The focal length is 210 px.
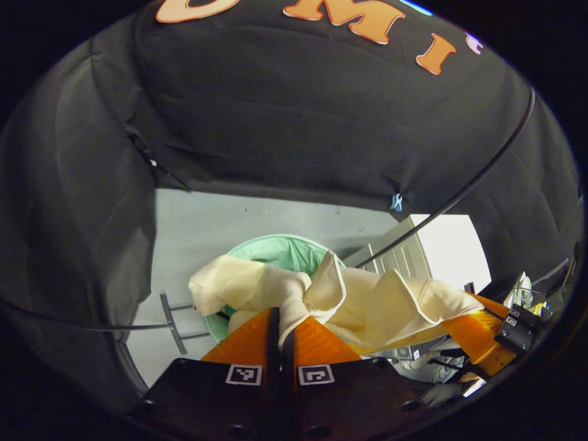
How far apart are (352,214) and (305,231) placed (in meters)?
0.370

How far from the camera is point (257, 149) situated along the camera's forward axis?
32.09 inches

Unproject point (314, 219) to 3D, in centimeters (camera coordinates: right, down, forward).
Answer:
(11.8, -0.8, 115.1)

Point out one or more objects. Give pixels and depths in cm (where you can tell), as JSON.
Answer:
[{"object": "cream garment", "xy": [358, 301]}, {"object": "green hamper", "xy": [281, 251], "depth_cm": 58.5}]

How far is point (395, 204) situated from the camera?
49.72 inches

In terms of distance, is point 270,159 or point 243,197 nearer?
point 270,159

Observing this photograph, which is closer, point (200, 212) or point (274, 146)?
point (274, 146)

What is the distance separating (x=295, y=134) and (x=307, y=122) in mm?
77

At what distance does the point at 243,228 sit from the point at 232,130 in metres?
0.543

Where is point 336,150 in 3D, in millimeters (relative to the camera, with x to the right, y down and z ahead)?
(193, -352, 837)

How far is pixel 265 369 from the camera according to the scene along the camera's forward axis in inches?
2.65

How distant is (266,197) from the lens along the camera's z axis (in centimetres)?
112.0

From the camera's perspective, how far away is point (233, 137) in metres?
0.732

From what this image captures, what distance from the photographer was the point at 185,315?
26.61 inches

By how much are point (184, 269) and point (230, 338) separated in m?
0.863

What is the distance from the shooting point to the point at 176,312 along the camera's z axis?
669mm

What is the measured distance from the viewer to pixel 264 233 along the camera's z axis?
102.0 centimetres

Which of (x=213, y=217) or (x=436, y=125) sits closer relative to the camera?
(x=436, y=125)
